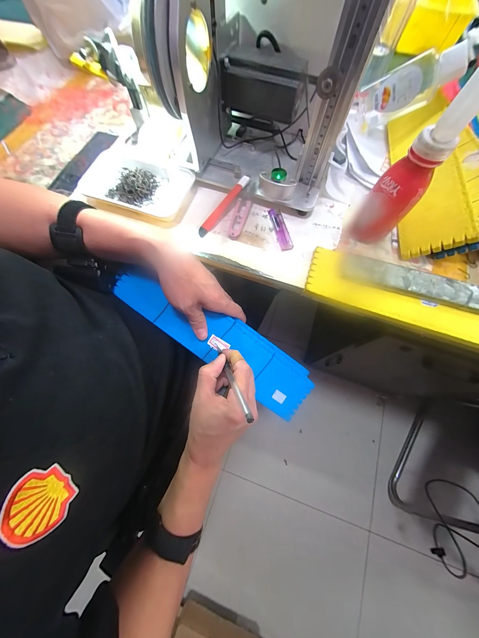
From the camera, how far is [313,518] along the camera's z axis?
2.320 ft

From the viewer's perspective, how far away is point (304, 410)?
2.897ft

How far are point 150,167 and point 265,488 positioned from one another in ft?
3.25

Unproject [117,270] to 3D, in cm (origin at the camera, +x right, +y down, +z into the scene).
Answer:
(-18.6, -7.4, 31.9)

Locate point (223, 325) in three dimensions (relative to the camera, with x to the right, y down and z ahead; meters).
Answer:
(-0.026, 0.010, 0.330)

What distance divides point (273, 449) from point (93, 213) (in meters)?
0.91

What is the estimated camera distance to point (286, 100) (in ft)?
0.97

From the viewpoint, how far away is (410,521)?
674 mm

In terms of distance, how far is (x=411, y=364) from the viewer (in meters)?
0.49

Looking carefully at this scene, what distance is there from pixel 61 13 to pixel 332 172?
643mm

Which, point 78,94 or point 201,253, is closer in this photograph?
point 201,253

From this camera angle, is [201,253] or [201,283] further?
[201,253]

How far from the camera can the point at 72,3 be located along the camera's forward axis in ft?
1.36

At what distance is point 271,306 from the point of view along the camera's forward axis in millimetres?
1062

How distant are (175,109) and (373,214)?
0.30 m

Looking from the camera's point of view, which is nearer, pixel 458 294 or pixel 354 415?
pixel 458 294

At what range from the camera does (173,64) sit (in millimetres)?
230

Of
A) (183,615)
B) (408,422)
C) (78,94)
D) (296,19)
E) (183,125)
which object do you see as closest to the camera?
(296,19)

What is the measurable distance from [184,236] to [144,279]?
0.09 meters

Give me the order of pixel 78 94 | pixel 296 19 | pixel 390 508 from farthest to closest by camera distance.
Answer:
pixel 390 508, pixel 78 94, pixel 296 19

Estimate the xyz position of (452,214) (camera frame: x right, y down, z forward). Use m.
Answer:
(0.288, -0.142, 0.283)

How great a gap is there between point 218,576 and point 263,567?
143 mm

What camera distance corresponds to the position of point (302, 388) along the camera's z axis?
0.34m
